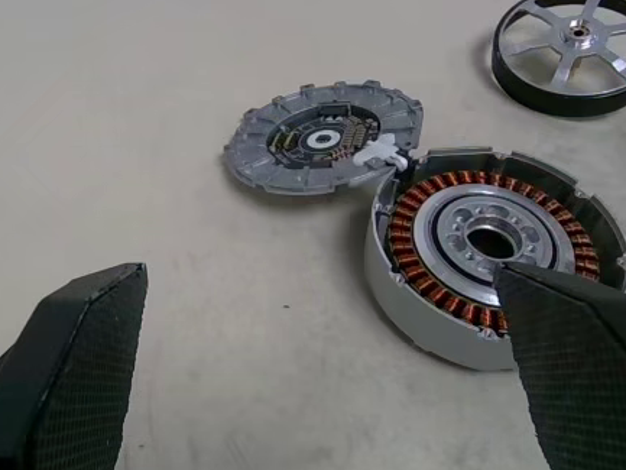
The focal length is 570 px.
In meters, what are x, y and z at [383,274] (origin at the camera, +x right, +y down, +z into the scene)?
(0.025, 0.014, 0.212)

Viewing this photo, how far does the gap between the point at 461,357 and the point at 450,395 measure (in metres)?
0.014

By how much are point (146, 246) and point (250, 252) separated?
44 mm

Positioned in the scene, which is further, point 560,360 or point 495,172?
point 495,172

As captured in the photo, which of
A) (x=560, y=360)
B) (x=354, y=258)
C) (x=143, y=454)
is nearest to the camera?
(x=560, y=360)

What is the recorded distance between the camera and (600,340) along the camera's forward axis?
7.6 cm

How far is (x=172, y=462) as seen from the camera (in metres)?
0.182

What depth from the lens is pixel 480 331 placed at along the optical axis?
19.6 cm

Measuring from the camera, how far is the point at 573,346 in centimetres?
8.3

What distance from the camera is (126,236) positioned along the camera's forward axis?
23.8 centimetres

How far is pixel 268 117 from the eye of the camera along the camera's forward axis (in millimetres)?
277

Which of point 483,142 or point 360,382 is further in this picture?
point 483,142

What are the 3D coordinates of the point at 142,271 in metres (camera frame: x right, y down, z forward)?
(-0.030, 0.006, 0.100)

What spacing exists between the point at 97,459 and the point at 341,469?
0.127 m

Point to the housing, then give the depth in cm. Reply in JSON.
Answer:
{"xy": [496, 249], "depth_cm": 22.7}

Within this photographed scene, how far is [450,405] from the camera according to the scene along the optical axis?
0.204 meters

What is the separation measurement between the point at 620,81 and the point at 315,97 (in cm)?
15.9

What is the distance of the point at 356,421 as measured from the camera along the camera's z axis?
19.7 cm
